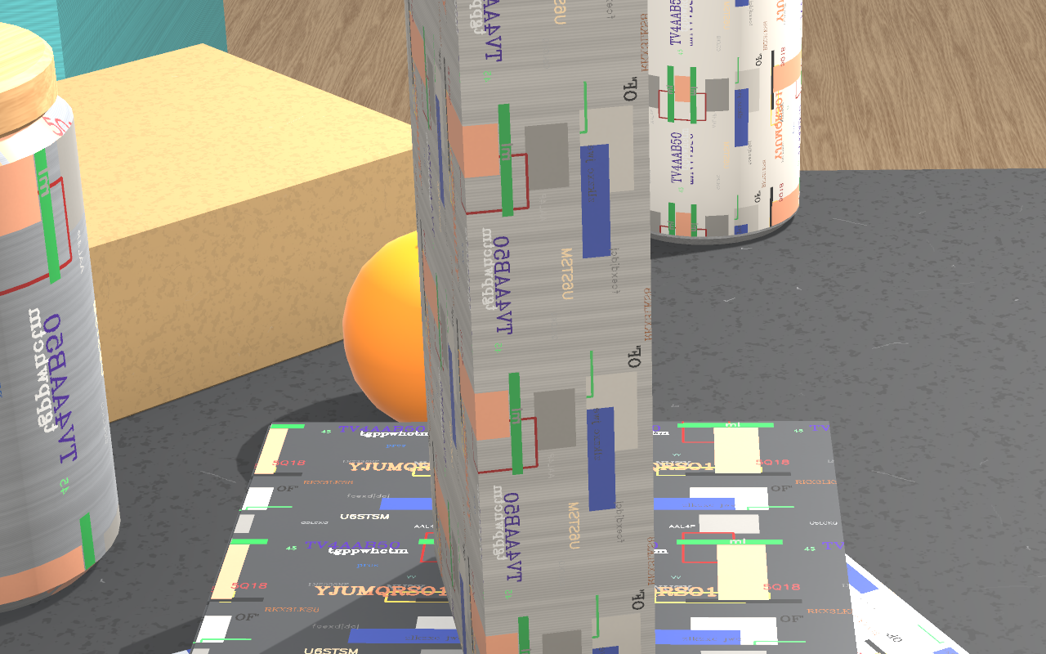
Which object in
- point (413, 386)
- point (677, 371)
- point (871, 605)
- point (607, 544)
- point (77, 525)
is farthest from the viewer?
point (677, 371)

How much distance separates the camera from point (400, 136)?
2.774ft

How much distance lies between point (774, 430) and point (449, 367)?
0.157 metres

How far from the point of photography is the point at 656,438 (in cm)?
65.2

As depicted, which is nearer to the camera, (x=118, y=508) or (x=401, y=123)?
(x=118, y=508)

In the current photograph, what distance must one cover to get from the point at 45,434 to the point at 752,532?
7.88 inches

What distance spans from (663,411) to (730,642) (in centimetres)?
23.2

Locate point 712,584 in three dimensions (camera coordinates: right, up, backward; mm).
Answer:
(46, -62, -580)

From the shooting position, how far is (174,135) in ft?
2.805

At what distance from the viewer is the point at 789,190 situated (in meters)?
0.916

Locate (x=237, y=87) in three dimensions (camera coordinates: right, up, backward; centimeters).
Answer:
(-10.7, 9.0, -90.2)

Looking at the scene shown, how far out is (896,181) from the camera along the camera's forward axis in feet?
3.167

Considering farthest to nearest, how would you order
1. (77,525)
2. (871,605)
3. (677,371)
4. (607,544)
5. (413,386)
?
(677,371) > (413,386) > (77,525) > (871,605) > (607,544)

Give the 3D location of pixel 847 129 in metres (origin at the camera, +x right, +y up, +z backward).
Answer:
(0.388, 0.236, -2.865)

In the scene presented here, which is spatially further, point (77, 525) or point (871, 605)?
point (77, 525)

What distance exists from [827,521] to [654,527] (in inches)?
1.72

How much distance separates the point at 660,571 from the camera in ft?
1.924

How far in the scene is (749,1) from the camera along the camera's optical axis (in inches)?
34.29

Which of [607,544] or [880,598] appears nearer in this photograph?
[607,544]

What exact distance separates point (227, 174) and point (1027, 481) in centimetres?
28.6

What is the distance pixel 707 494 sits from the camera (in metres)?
0.622

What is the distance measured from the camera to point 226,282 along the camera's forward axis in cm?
80.1

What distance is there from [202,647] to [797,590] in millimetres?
142
